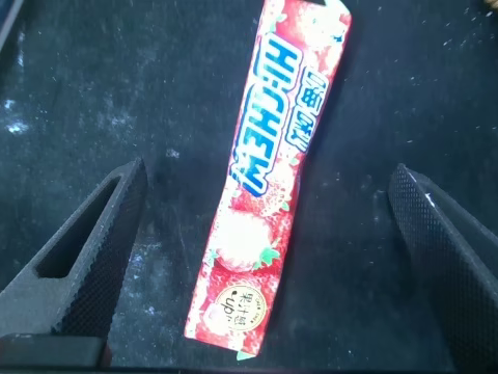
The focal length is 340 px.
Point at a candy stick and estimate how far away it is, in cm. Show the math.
Location: (270, 178)
Endpoints: (228, 165), (299, 182)
Size in pixels = sqrt((299 - 228)^2 + (182 - 165)^2) = 73 px
True size ≈ 2.6 cm
Distance from the camera = focal length * true size / size in pixels = 340 * 2.6 / 73 = 12.1 cm
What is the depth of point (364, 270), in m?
0.137
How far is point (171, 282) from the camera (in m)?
0.142
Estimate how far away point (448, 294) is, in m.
0.091
